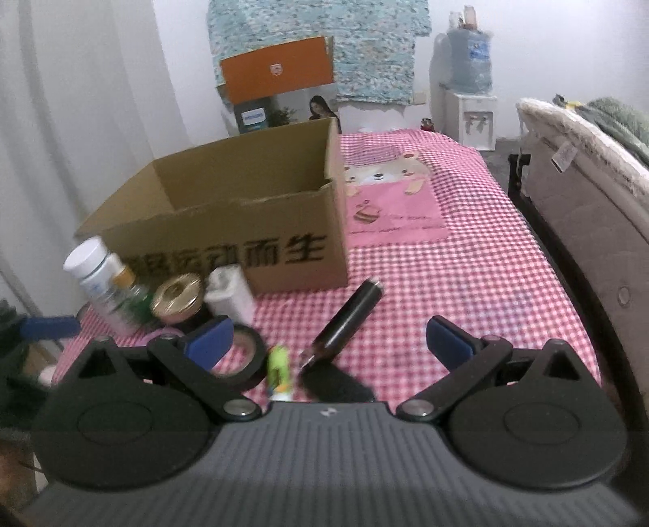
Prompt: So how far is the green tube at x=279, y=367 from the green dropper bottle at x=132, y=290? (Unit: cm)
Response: 16.0 centimeters

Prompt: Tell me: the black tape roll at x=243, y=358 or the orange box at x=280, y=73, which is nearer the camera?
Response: The black tape roll

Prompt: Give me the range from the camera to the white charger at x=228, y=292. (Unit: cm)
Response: 22.5 centimeters

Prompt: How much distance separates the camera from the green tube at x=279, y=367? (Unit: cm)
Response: 20.1 centimeters

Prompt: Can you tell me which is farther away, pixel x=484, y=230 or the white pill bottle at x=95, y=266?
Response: Pixel x=484, y=230

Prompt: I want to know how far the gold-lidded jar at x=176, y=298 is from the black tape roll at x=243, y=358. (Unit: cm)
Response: 8.2 centimeters

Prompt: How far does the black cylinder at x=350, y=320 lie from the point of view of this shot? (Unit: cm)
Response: 21.6 centimeters

